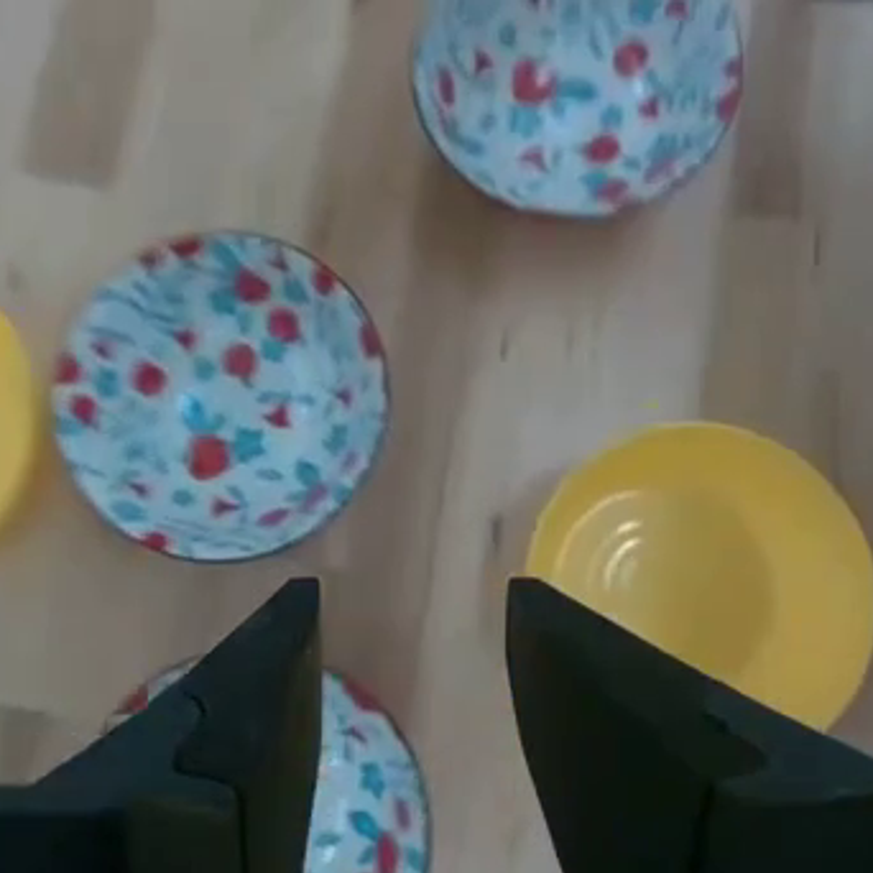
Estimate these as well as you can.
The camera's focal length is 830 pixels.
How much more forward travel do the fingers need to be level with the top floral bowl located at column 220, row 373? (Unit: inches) approximately 9 in
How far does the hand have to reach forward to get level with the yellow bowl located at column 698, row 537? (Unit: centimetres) approximately 20 cm
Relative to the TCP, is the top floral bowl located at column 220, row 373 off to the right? no
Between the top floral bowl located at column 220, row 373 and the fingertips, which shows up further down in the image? the fingertips
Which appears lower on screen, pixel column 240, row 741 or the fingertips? pixel column 240, row 741
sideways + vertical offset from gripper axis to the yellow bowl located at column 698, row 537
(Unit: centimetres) right by 13 cm, then down by 9 cm
